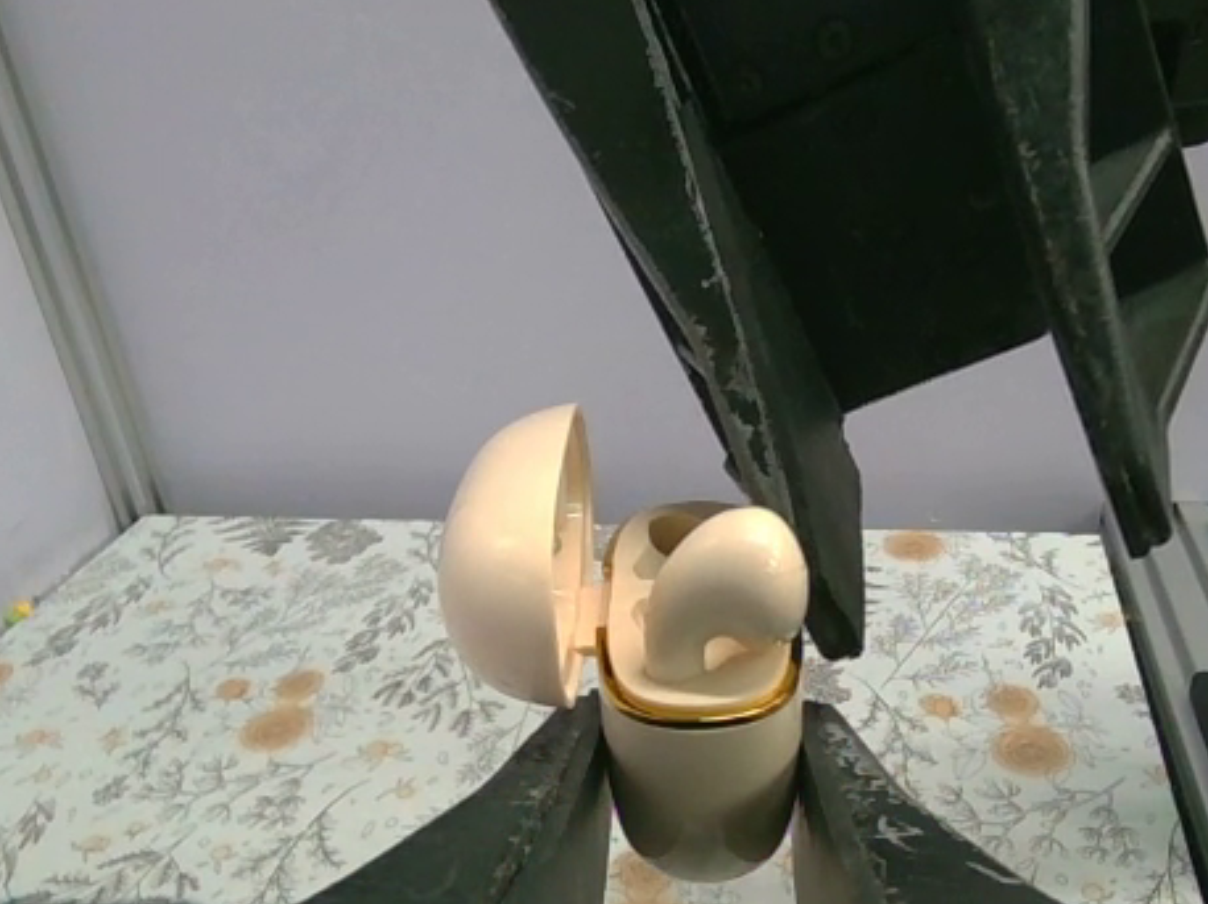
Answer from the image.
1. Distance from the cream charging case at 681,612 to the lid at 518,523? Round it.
About 2 cm
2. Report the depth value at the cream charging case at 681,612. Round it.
About 11 cm
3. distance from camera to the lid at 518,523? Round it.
About 11 cm
